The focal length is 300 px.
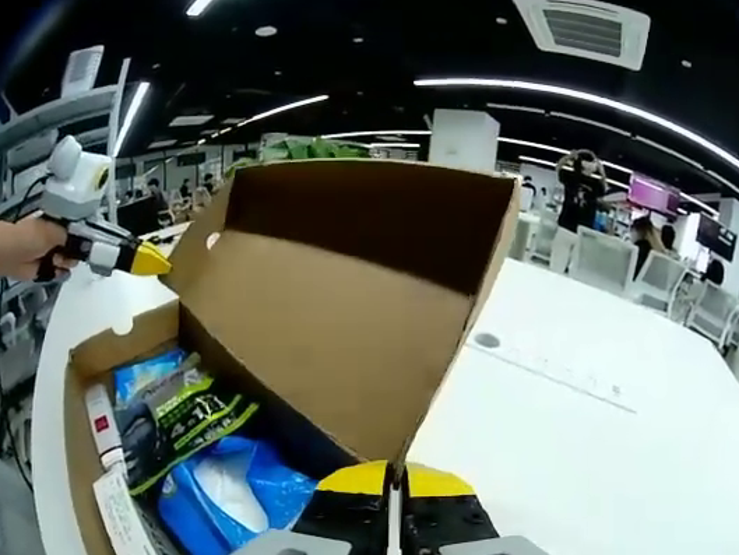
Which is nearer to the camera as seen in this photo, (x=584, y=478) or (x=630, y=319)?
(x=584, y=478)

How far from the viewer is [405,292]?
0.178 m

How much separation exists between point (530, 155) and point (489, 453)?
680.5 cm

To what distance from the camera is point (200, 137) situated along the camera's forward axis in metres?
5.044

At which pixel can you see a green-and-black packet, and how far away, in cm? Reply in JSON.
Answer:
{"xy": [185, 413], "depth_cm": 17.9}

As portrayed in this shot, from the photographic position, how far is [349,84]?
13.847 ft

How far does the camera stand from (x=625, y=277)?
54.09 inches

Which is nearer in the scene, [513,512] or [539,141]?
[513,512]

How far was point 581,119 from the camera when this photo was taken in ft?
11.565

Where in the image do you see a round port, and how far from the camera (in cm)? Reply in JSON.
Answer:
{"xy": [488, 341], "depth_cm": 39.7}

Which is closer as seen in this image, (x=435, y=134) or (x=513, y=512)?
(x=513, y=512)

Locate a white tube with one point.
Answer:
(98, 420)

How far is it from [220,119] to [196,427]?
6.500 metres

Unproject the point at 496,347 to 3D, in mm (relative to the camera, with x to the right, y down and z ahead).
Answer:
(180, 96, 383)

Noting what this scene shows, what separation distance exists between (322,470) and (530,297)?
0.592 m

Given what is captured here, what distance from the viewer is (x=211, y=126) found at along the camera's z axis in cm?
495.6

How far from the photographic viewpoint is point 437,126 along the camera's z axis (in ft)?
16.806

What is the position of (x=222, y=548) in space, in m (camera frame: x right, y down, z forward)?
(-0.078, 0.127, 0.085)

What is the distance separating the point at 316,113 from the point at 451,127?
8.948 ft

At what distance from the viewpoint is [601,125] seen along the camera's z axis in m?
3.344

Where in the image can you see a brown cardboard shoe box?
(77,385)

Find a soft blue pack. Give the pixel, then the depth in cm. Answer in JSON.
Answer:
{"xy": [233, 489], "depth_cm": 11.3}
